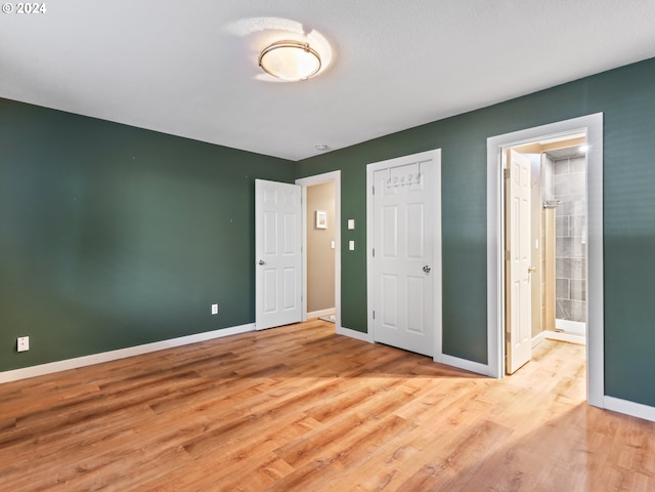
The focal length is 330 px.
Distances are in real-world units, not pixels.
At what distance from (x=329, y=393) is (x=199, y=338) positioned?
6.91ft

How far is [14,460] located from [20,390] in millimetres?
1193

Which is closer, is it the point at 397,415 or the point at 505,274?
the point at 397,415

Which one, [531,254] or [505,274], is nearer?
[505,274]

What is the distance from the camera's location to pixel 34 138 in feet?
9.88

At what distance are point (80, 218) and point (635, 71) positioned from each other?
15.6 feet

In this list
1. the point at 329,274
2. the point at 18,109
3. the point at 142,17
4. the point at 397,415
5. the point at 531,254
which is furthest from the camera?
the point at 329,274

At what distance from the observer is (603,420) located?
7.28 ft

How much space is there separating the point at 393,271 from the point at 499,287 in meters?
1.17

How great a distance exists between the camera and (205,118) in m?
3.33

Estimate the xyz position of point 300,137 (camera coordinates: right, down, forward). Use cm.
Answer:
(-32, -129, 395)

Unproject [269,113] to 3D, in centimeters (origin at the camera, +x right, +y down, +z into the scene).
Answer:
(-56, -128, 319)

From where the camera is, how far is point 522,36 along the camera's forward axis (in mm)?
1979

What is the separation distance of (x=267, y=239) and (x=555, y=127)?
11.2 ft

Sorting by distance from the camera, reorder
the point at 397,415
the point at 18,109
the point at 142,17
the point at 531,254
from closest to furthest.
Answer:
1. the point at 142,17
2. the point at 397,415
3. the point at 18,109
4. the point at 531,254

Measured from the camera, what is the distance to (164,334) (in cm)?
378

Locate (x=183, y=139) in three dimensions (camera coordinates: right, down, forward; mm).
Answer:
(-1721, -1268, 3957)

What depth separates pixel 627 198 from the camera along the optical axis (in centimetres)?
229

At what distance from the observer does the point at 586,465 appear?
1.78 meters

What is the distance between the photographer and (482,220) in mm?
3049

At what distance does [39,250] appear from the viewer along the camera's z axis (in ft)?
9.97

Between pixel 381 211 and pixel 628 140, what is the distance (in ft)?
7.26

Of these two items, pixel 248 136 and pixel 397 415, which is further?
pixel 248 136
